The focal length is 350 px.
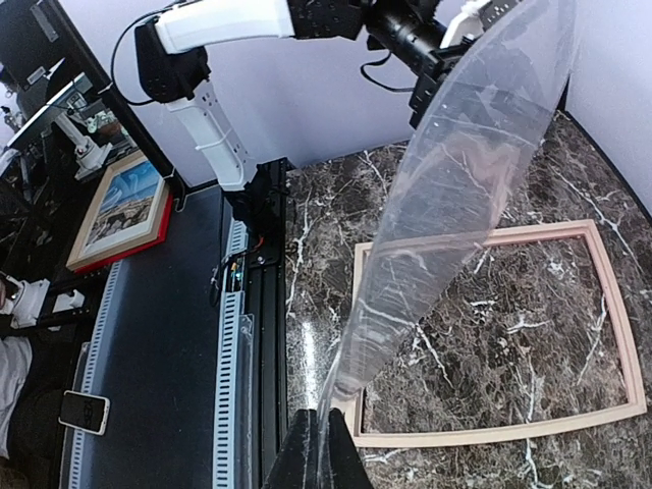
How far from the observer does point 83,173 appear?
3.841 ft

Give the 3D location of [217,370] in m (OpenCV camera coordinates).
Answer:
(-0.168, 0.212, 0.553)

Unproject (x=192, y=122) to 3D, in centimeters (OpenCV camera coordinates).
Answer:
(-18.6, -18.3, 47.8)

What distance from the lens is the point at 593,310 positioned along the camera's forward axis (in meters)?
0.411

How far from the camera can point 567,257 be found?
1.555 feet

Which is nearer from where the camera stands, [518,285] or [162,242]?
[518,285]

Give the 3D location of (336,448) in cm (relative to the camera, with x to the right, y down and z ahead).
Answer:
(0.5, 4.6, 7.0)

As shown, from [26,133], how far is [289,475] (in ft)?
3.486

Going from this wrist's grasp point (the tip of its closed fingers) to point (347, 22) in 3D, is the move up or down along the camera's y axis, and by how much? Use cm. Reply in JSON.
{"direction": "up", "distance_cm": 26.5}

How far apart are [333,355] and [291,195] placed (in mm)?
375

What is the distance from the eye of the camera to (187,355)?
0.589 meters

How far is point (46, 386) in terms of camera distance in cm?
65.4

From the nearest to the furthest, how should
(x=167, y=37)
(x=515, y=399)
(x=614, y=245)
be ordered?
(x=167, y=37)
(x=515, y=399)
(x=614, y=245)

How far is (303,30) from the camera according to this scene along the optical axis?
30.8 cm

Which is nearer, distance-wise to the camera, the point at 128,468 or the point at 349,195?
the point at 128,468

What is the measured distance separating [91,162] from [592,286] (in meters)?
1.579

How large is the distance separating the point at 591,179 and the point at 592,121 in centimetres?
17.8

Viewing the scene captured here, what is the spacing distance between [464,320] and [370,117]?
494mm

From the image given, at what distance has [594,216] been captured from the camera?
49.2cm

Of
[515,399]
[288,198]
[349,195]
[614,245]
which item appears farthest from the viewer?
[288,198]

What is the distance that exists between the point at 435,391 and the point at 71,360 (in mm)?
795

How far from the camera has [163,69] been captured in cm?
38.6

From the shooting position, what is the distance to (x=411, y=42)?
27.4 centimetres

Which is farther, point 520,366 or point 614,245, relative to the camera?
point 614,245

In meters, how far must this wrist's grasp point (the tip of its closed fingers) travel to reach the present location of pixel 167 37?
0.442

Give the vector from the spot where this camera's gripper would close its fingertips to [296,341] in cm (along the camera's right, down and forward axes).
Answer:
(-3.2, 10.3, 45.4)

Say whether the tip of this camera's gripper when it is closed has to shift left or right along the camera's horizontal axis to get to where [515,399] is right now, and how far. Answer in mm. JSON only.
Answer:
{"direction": "right", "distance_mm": 270}
